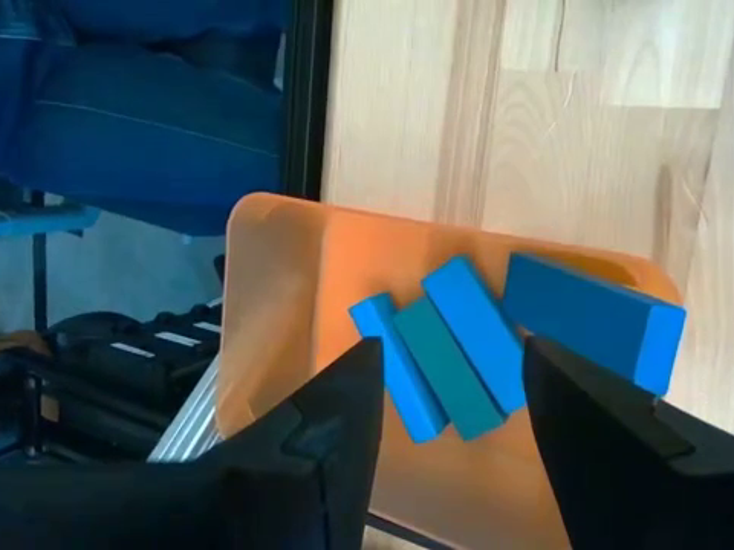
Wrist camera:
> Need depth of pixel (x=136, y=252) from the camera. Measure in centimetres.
154.6
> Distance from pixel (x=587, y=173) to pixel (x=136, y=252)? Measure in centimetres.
154.4
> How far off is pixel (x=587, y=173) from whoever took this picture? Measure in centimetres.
21.3
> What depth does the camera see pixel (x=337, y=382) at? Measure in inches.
3.1
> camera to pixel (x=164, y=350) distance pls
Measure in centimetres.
41.5
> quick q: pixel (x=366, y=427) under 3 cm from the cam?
No
